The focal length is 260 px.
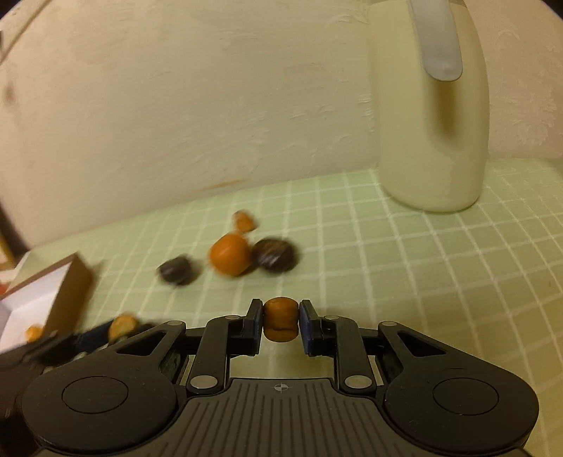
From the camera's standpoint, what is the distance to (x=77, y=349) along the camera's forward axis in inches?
6.40

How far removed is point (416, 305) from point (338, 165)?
237mm

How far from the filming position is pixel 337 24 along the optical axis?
0.750ft

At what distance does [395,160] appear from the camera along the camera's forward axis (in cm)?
23.4

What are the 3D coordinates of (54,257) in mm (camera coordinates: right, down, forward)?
(-473, 36, 403)

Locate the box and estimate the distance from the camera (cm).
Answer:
(67, 281), 25.5 cm

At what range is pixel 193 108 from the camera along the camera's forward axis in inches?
12.43

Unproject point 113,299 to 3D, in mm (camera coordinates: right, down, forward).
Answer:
(-200, 71, 266)

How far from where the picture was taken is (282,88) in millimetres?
292

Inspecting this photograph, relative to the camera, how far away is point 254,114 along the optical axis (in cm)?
31.9

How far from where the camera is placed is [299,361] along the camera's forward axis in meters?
0.169

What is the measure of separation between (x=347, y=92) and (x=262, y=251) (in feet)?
0.746

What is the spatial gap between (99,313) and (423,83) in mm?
403

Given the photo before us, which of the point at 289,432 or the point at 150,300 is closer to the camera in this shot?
the point at 289,432

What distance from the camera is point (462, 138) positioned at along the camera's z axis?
0.580 feet

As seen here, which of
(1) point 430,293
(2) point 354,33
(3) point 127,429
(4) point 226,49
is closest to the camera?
(3) point 127,429

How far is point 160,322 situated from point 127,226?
0.242m

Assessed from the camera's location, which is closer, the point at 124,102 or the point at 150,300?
the point at 150,300
